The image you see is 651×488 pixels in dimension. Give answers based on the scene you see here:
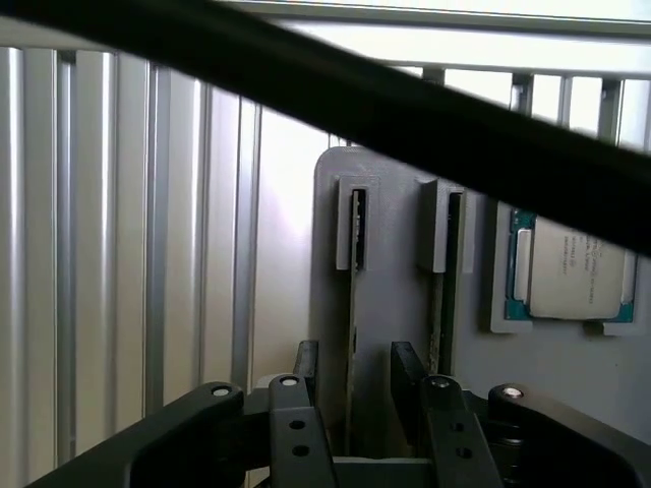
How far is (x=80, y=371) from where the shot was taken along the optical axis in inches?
7.00

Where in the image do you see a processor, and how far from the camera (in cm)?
(570, 269), 15.9 cm

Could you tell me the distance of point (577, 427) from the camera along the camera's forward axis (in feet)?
0.280

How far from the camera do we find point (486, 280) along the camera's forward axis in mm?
171

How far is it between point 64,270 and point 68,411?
0.209 feet

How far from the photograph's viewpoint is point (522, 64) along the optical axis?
0.175m

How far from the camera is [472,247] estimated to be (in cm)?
15.4

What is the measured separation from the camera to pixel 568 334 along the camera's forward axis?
0.176 meters

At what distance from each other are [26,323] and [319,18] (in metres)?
0.187

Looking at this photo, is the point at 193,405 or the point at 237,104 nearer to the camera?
the point at 193,405

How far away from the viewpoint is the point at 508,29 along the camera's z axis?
175mm

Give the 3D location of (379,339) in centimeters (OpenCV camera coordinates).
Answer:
(2.4, 3.9, 17.5)

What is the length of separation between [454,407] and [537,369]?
0.105 meters

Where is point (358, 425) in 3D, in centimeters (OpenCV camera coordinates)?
(1.5, 7.8, 17.5)

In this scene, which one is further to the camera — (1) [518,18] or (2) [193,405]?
(1) [518,18]

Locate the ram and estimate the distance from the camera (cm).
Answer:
[352, 324], 15.5 cm

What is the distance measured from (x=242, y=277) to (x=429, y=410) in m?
0.109

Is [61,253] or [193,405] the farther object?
[61,253]

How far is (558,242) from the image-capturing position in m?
0.159
